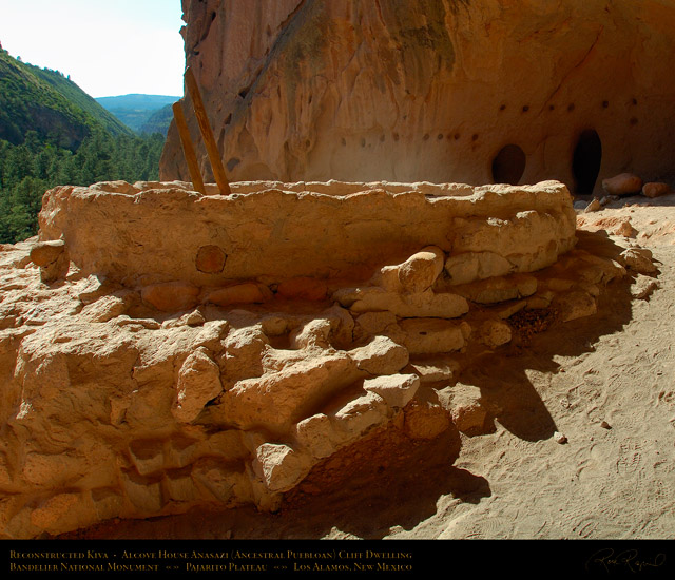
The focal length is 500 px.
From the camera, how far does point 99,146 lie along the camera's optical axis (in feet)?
86.4

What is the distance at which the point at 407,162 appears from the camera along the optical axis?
895cm

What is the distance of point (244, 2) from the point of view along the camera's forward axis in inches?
464

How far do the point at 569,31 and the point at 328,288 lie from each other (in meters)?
5.88

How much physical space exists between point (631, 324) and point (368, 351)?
172cm

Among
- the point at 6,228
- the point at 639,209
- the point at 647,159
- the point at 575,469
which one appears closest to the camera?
the point at 575,469

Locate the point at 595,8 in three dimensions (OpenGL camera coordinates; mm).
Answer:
(3149, 3432, -6160)

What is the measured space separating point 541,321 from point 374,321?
1.09 m

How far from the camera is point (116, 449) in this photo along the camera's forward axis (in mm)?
2246

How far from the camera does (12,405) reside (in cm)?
239

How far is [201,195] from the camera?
281 cm

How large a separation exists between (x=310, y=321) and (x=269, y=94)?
964 cm

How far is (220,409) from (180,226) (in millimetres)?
1071

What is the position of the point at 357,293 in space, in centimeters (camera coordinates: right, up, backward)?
(10, -2, -271)

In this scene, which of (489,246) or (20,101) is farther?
(20,101)

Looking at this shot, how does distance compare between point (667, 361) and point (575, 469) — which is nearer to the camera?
point (575, 469)

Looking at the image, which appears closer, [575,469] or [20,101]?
[575,469]

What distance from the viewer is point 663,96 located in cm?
636

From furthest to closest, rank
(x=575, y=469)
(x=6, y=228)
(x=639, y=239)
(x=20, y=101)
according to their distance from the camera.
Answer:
(x=20, y=101), (x=6, y=228), (x=639, y=239), (x=575, y=469)

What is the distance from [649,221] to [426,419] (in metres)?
3.67

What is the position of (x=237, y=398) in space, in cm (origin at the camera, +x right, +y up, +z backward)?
(-44, -48, -222)

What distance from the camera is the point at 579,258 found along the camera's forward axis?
11.4 feet

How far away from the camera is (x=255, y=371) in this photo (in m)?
2.28
